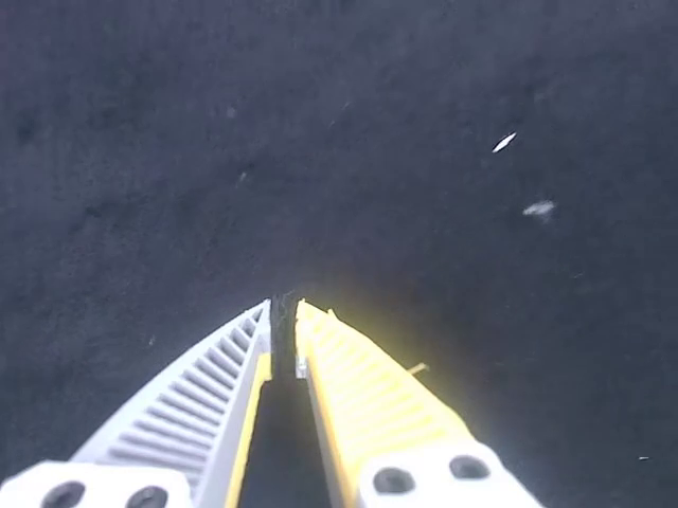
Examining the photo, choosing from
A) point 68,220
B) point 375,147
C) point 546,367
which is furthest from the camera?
point 546,367

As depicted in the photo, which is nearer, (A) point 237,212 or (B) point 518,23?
(A) point 237,212

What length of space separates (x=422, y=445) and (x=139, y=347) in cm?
9.3

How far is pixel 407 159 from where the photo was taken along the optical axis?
0.528 ft

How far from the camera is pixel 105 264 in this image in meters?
0.14

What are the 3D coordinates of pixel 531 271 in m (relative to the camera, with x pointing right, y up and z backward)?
(0.076, -0.009, -0.179)

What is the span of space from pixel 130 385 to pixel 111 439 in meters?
0.06

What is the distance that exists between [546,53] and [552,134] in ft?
0.10

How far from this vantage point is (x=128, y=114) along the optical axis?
0.14m

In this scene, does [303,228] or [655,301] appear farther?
[655,301]

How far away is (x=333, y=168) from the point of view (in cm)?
15.4

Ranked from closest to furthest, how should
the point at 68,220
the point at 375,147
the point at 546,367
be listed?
1. the point at 68,220
2. the point at 375,147
3. the point at 546,367

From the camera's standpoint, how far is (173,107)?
140mm

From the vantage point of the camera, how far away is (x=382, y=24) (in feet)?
0.51

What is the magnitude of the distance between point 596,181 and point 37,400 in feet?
0.66

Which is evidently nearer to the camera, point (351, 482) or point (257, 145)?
point (351, 482)

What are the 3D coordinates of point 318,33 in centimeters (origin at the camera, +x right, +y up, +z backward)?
(-0.3, 6.7, -15.0)

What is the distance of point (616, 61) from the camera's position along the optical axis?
182 millimetres

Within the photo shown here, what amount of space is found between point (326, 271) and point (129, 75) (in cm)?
8.2

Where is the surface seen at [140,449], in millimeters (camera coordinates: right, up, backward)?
(-31, -34, -81)

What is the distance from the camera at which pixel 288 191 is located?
151mm

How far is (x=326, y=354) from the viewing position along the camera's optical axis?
0.364 ft

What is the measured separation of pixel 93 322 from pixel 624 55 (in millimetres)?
207
